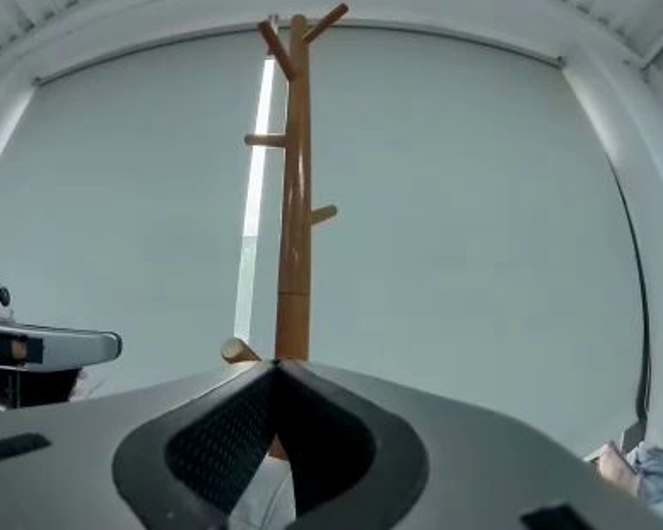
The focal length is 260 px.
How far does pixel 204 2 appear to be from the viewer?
77.3 cm

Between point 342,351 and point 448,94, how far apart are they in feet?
3.435

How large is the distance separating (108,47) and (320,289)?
1.711 meters

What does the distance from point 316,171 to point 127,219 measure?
2.160ft

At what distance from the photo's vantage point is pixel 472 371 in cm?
69.6

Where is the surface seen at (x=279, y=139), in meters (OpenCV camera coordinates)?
(-0.062, -0.158, 0.295)

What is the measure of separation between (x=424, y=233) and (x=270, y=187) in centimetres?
48.3

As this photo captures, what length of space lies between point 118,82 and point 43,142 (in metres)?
0.512

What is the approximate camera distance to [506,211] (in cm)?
81.9

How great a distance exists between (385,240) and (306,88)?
0.512 metres

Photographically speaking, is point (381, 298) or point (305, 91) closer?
point (305, 91)

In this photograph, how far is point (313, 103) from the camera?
32.88 inches

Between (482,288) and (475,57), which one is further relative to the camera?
(475,57)

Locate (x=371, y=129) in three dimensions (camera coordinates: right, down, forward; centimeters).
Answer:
(15.4, -46.4, 83.2)

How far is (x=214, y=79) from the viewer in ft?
2.722

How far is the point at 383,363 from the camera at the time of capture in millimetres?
676

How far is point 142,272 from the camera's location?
0.653 metres

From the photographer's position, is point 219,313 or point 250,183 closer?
point 219,313

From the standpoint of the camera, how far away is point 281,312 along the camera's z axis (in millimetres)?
234

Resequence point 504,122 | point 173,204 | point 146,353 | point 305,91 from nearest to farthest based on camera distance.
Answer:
point 305,91, point 146,353, point 173,204, point 504,122

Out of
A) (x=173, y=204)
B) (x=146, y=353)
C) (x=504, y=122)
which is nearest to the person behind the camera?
(x=146, y=353)

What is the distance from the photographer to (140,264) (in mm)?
658

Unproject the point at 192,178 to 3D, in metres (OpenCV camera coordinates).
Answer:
(-0.451, -0.280, 0.731)
